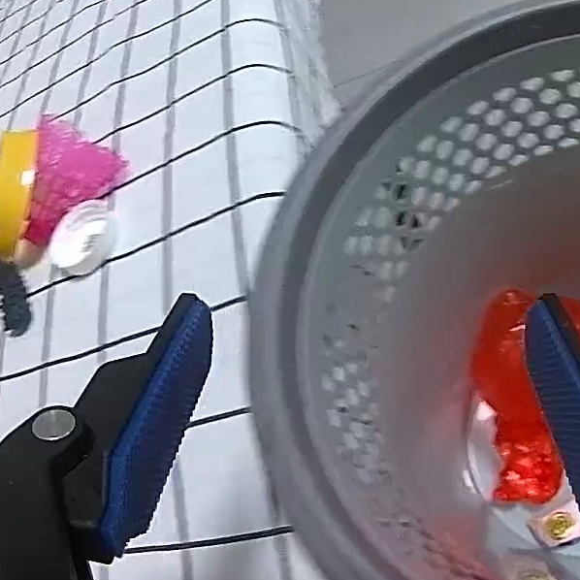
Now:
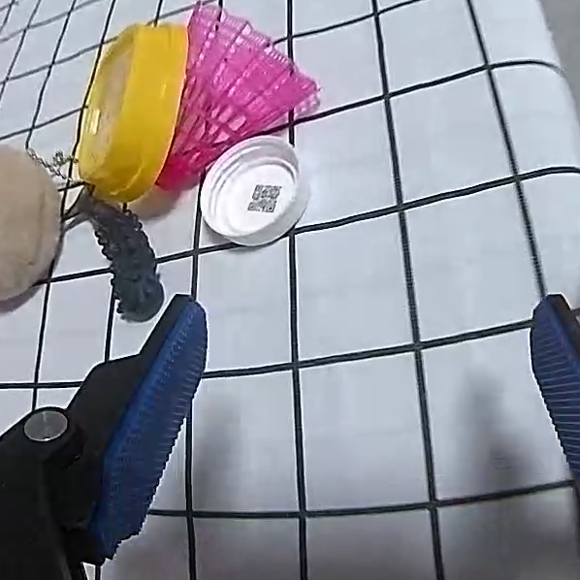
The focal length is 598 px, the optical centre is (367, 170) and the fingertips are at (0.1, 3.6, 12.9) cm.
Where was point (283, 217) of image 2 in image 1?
[97, 252]
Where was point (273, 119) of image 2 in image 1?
[98, 189]
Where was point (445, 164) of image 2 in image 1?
[196, 203]
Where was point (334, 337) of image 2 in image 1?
[121, 326]
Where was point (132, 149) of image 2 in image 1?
[4, 217]
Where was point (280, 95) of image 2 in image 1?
[102, 172]
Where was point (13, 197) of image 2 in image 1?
out of view
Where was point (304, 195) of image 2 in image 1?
[113, 237]
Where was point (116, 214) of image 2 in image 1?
[5, 267]
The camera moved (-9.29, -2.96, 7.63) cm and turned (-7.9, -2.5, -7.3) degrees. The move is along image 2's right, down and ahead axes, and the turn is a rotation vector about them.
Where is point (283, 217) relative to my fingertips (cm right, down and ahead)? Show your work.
Match in image 1: (97, 252)
Lens distortion: too large to triangulate
Depth ≈ 20.0 cm
Right of the camera = (x - centre x) · depth / focal length = (283 - 367) · 20.0 / 598 = -2.8 cm
Down from the camera = (y - centre y) · depth / focal length = (217 - 170) · 20.0 / 598 = 1.6 cm
Offset = (right, down, depth) - fingertips = (-2.8, 1.6, 20.0) - (0.1, 3.6, 12.9) = (-2.9, -2.0, 7.1) cm
Between the fingers? no
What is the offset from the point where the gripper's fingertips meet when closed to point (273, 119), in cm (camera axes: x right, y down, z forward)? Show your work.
Match in image 1: (98, 189)
Lens distortion: too large to triangulate
Depth ≈ 22.0 cm
Right of the camera = (x - centre x) · depth / focal length = (273 - 367) · 22.0 / 598 = -3.5 cm
Down from the camera = (y - centre y) · depth / focal length = (119 - 170) · 22.0 / 598 = -1.9 cm
Offset = (right, down, depth) - fingertips = (-3.5, -1.9, 22.0) - (0.1, 3.6, 12.9) = (-3.6, -5.5, 9.1) cm
Between the fingers? no
